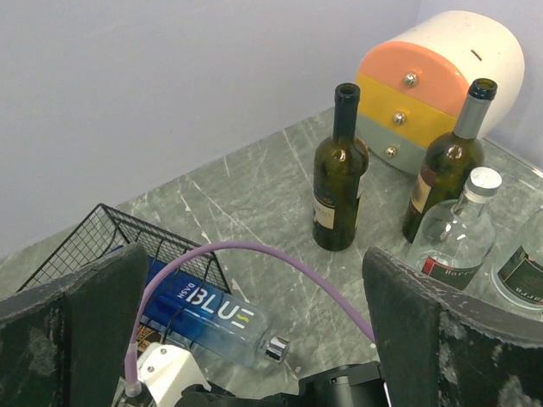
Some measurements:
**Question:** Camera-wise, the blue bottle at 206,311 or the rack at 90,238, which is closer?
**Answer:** blue bottle

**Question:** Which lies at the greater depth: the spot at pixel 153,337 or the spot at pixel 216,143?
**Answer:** spot at pixel 216,143

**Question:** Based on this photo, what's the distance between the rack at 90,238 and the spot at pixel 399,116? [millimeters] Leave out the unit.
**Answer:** 599

